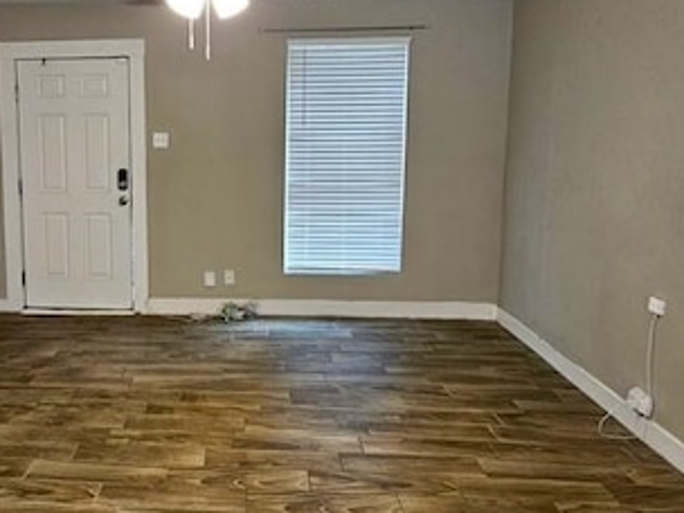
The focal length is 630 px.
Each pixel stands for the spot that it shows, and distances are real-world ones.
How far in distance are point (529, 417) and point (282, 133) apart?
2556 mm

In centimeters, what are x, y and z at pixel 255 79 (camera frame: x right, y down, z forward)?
(-69, -136, 469)

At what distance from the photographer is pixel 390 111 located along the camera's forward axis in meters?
4.88

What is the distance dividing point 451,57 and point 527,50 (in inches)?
20.6

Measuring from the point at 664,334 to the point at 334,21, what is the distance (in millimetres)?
2945

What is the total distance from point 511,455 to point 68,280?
3431 mm

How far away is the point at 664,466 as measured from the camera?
10.4 feet

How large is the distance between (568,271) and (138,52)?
3.30m

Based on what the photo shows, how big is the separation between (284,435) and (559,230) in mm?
2212

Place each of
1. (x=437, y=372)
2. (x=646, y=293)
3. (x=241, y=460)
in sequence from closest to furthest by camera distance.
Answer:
1. (x=241, y=460)
2. (x=646, y=293)
3. (x=437, y=372)

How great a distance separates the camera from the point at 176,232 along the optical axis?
483 cm

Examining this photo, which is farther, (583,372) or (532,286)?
(532,286)

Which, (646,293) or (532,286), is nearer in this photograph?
(646,293)

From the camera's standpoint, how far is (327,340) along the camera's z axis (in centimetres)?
449

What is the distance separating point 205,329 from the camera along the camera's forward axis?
4576 mm

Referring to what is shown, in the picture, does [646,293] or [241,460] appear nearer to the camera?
[241,460]

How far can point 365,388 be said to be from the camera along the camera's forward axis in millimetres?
3739

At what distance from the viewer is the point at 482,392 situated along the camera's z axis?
383 centimetres

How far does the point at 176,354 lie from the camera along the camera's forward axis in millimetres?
4057

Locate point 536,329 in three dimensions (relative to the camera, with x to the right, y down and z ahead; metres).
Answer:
(1.23, 0.46, 4.62)

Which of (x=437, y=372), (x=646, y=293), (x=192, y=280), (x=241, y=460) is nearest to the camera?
(x=241, y=460)

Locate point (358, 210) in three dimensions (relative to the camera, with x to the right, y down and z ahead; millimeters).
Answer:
(84, -374, 5005)

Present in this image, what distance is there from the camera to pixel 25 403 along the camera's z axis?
125 inches
